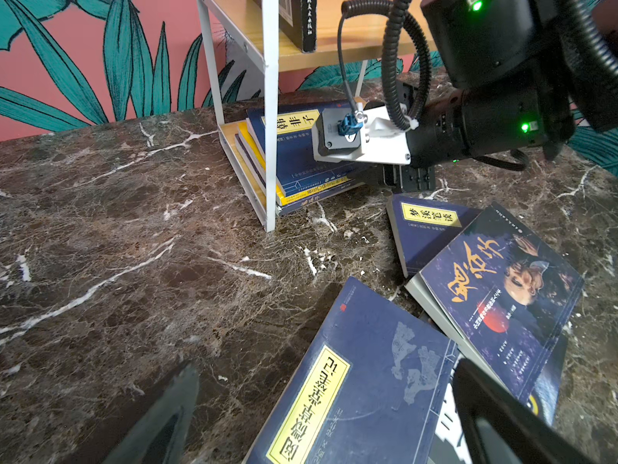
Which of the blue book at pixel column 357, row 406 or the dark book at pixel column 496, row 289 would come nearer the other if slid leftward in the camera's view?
the dark book
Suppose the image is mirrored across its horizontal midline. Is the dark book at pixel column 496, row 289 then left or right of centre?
right
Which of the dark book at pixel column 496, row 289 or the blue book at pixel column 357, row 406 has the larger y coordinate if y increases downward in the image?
the blue book
